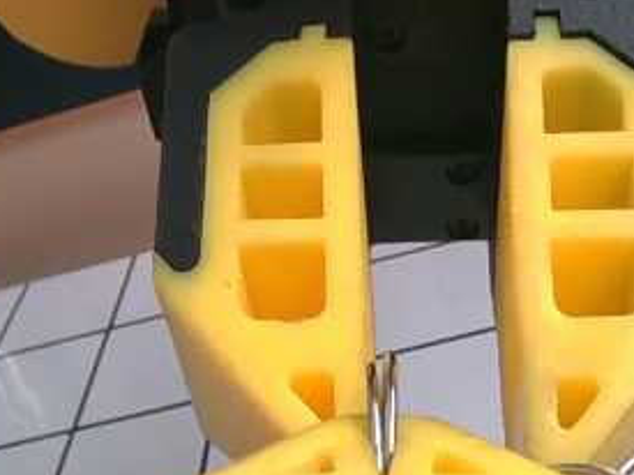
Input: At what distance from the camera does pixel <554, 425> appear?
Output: 0.103 meters
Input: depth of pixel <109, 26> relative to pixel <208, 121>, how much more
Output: 0.631 meters
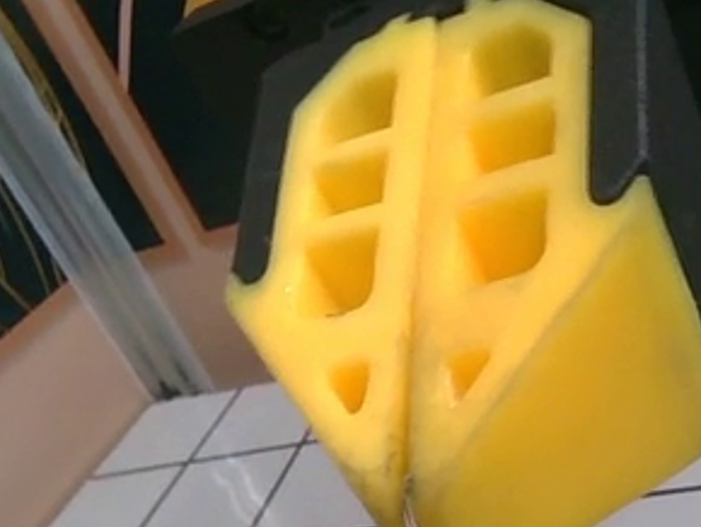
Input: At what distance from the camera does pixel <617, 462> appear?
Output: 0.094 meters
